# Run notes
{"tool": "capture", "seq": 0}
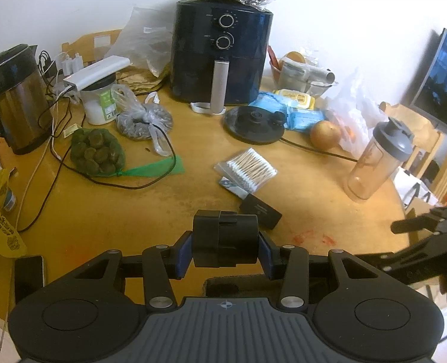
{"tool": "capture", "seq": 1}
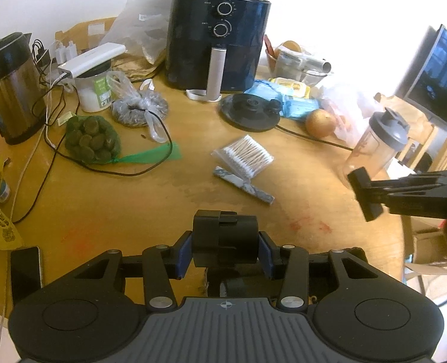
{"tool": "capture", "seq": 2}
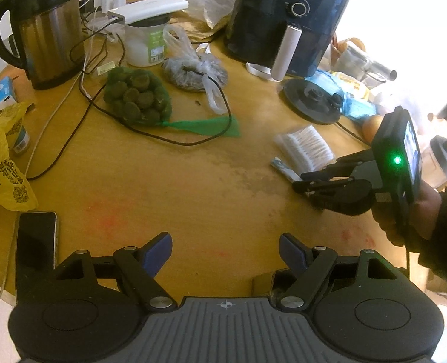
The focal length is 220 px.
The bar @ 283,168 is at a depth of 347mm.
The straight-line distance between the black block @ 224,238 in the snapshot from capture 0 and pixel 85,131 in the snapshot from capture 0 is 434mm.
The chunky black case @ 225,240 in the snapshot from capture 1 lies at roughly 130mm from the camera.
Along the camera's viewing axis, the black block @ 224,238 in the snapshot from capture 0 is 130mm out.
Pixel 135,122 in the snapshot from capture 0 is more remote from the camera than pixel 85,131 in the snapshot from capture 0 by 62mm.
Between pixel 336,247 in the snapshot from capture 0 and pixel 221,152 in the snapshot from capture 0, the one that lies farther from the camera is pixel 221,152 in the snapshot from capture 0.
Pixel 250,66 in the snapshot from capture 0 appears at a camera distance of 505mm.
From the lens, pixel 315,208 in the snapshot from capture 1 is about 399mm away.
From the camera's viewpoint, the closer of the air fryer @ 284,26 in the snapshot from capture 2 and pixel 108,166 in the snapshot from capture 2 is pixel 108,166 in the snapshot from capture 2.
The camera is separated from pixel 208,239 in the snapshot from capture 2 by 277mm.
